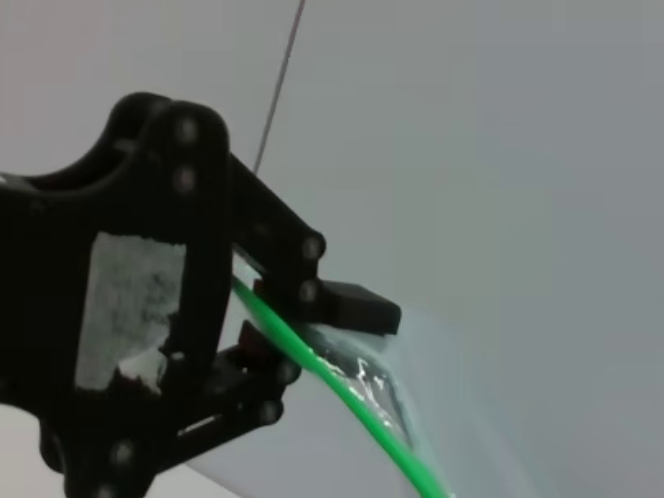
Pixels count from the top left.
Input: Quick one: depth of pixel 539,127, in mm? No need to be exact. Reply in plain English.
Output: 494 millimetres.
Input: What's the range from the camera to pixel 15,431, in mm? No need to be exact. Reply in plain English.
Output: Looks like 560 millimetres.
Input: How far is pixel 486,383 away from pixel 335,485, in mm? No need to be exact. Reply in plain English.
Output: 111 millimetres or so.
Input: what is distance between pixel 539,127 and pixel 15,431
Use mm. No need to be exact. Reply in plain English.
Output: Looks like 331 millimetres.
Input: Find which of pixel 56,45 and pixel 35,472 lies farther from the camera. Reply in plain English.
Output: Pixel 56,45, I'd say.
